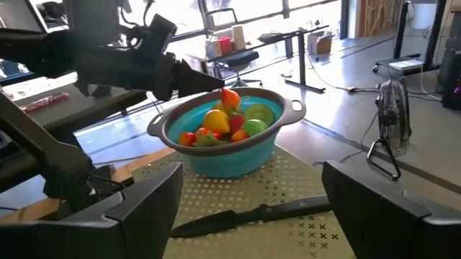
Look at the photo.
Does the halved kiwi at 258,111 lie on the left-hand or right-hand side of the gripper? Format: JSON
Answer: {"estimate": "right"}
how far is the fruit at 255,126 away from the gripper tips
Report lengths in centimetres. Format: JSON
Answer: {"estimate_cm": 22.3}
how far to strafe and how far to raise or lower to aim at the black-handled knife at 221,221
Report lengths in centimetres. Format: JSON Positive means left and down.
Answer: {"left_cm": 2.7, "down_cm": 14.5}
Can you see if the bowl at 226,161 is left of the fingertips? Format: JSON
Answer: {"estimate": true}
